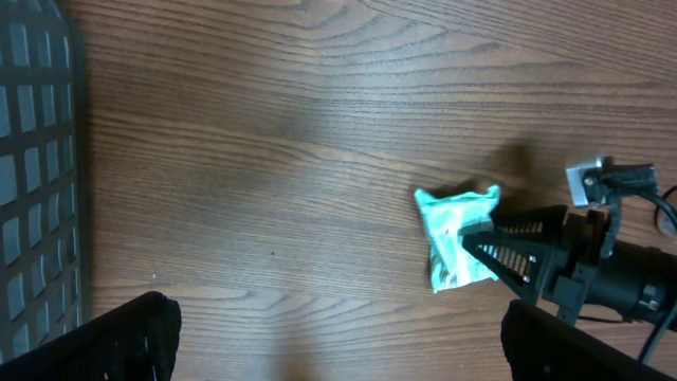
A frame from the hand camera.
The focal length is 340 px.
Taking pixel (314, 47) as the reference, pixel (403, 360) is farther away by 5 inches.
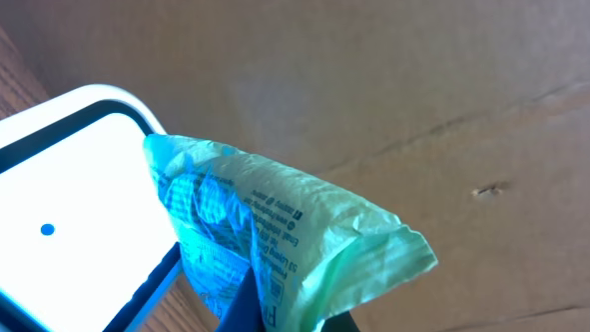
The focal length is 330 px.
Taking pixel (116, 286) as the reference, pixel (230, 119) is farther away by 3 inches.
